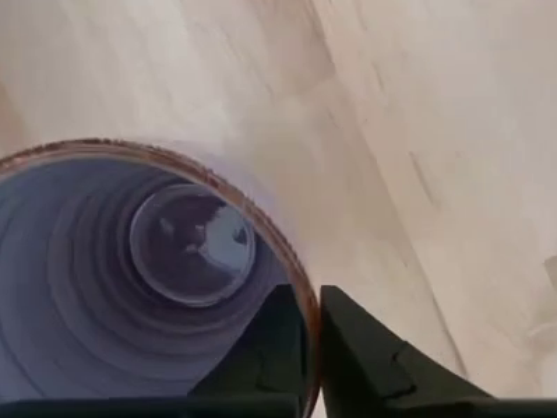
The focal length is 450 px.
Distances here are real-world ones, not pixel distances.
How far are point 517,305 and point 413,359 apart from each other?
0.15m

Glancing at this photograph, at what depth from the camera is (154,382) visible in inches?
5.23

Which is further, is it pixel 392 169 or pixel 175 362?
pixel 392 169

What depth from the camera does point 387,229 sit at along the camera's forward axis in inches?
7.41

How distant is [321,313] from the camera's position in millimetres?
93

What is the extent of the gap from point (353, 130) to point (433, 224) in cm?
5.0

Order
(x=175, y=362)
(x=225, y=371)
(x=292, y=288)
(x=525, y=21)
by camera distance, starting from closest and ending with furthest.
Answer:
1. (x=225, y=371)
2. (x=292, y=288)
3. (x=175, y=362)
4. (x=525, y=21)

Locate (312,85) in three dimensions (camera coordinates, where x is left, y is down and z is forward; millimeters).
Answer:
(-13, -48, 181)

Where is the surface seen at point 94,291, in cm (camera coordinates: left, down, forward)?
(5.9, 2.6, 14.4)

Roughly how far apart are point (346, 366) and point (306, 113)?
124 mm

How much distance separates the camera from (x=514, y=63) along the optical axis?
0.18m

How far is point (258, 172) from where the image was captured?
18.7 cm

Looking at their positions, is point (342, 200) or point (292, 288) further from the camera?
point (342, 200)

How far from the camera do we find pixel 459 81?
179mm

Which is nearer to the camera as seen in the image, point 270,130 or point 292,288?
point 292,288

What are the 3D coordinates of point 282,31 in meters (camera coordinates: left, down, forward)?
(-0.002, -0.069, 0.179)

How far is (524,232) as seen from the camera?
186mm

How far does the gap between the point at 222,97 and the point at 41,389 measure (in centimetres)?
12.0

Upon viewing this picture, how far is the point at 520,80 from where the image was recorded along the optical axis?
0.18m

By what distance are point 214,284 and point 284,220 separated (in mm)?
41

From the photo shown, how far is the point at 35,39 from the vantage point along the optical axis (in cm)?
18.3

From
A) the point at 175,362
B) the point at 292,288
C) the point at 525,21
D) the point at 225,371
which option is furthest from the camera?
the point at 525,21
